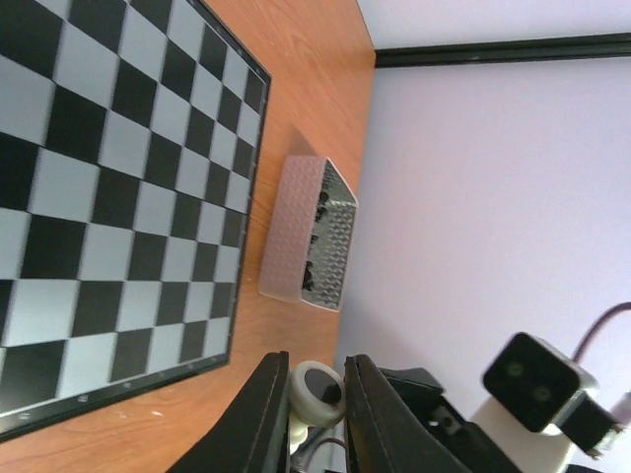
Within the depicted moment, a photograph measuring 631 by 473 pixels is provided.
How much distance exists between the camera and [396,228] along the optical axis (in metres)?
0.80

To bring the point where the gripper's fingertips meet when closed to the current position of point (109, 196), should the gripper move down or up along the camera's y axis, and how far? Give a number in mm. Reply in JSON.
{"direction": "up", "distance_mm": 59}

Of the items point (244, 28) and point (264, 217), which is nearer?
point (244, 28)

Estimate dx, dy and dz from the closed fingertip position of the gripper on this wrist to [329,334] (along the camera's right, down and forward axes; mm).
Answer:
(30, 140, 601)

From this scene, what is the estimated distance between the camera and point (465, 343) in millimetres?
725

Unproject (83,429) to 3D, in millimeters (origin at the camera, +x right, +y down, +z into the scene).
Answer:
(-144, 120, 239)

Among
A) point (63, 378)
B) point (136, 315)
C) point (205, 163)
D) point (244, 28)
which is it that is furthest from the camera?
point (244, 28)

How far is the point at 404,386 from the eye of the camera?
205 mm

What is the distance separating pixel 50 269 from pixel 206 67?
0.18m

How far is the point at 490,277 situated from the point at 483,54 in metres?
0.45

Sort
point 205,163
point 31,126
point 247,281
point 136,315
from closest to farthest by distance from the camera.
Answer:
point 31,126 → point 136,315 → point 205,163 → point 247,281

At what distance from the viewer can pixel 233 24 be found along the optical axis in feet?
1.11

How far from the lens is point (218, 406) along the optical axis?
380 mm

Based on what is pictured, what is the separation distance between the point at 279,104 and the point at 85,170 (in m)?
0.27

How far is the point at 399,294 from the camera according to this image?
0.78 metres

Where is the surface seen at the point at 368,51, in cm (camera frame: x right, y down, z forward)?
(10.8, -35.8, 73.9)

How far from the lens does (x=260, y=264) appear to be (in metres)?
0.43

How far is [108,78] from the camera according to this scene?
0.21 meters

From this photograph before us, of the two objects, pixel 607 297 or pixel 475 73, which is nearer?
pixel 607 297

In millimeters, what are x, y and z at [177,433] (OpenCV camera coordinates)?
(-115, 167, 327)

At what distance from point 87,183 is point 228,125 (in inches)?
5.55

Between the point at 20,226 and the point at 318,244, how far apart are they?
423 millimetres

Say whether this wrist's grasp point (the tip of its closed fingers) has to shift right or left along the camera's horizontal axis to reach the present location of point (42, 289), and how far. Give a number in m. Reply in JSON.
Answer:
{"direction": "left", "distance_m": 0.136}

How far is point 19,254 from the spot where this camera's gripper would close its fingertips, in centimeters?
16.4

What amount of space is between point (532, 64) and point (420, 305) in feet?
1.73

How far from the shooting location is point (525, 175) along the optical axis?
0.73m

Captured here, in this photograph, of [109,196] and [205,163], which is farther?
[205,163]
